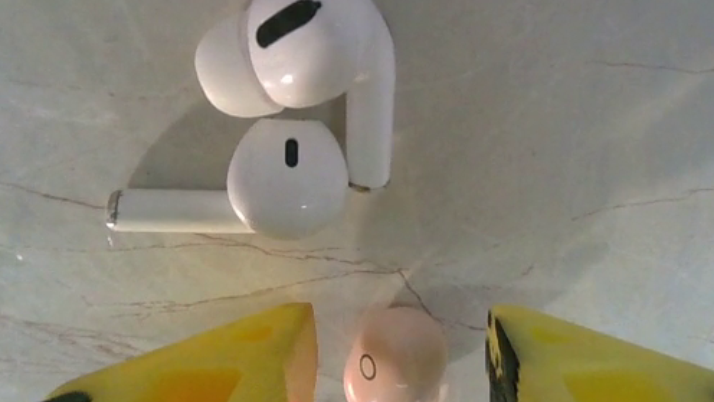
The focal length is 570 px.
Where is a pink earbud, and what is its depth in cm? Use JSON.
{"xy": [393, 372], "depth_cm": 9.4}
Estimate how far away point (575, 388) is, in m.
0.07
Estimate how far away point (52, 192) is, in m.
0.08
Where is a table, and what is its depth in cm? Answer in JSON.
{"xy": [660, 61], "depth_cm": 8.5}
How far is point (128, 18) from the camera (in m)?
0.07
